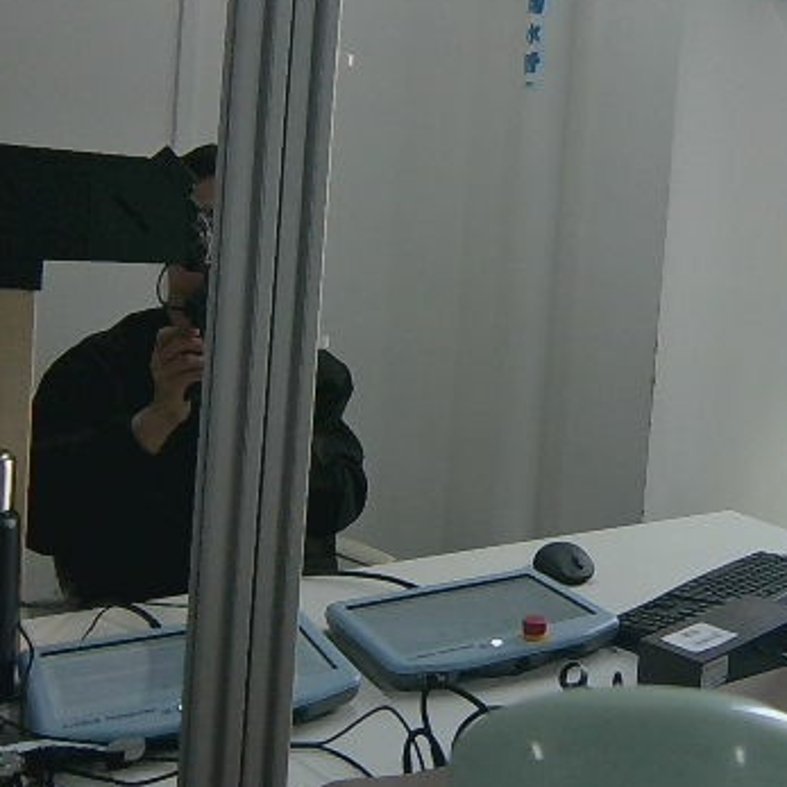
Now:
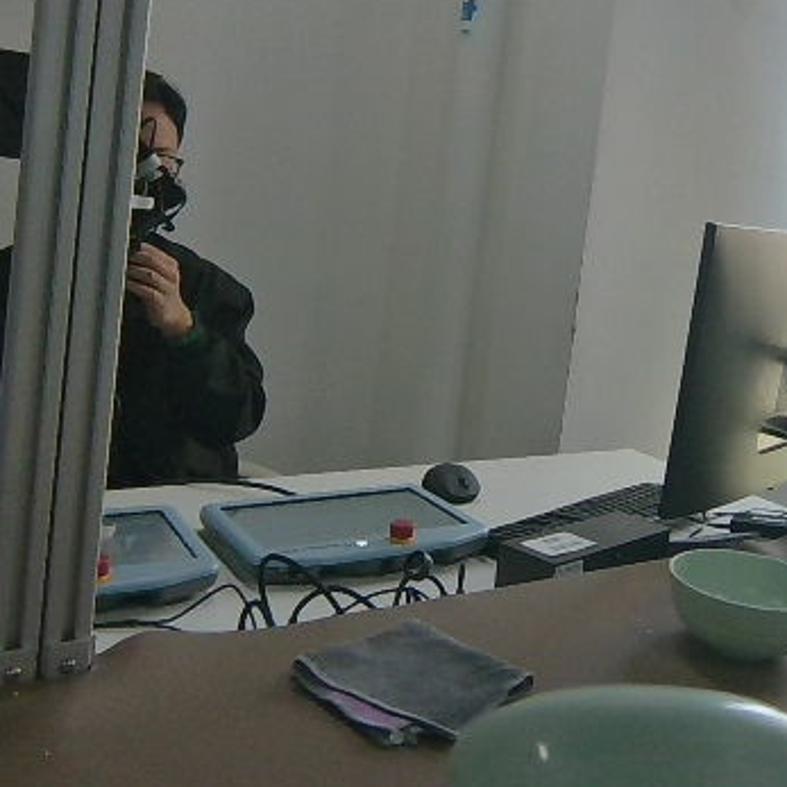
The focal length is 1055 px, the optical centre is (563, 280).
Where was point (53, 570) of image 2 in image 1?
[250, 733]
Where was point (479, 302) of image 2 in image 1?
[554, 355]
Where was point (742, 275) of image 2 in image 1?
out of view
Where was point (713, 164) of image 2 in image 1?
[784, 204]
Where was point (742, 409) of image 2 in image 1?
out of view
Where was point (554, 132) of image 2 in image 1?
[624, 182]
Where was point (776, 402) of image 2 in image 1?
out of view
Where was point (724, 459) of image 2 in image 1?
out of view
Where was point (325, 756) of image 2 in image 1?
out of view
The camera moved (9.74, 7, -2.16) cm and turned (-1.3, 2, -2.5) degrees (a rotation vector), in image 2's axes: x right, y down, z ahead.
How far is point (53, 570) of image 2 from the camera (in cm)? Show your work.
In image 1: (250, 733)
Lens distortion: small
Corrected for the turn = (250, 733) rotated by (1.3, -2, 2.5) degrees = (194, 695)
Shift in x = 194 - 53 = 141 px
Pixels from centre = 194 - 563 = -369 px
Depth = (focal length * move right - pixels from centre * move ahead) / shift = (1055 * 9.74 - (-369) * (-2.16)) / 141 = (10275.7 - 797.04) / 141 = 9478.66 / 141 = 67.2 cm
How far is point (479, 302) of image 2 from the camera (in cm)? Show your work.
In image 1: (554, 355)
Lens distortion: small
Corrected for the turn = (554, 355) rotated by (1.3, -2, 2.5) degrees = (514, 330)
Shift in x = 514 - 479 = 35 px
Pixels from centre = 514 - 563 = -49 px
Depth = (focal length * move right - pixels from centre * move ahead) / shift = (1055 * 9.74 - (-49) * (-2.16)) / 35 = (10275.7 - 105.84) / 35 = 10169.86 / 35 = 290.6 cm
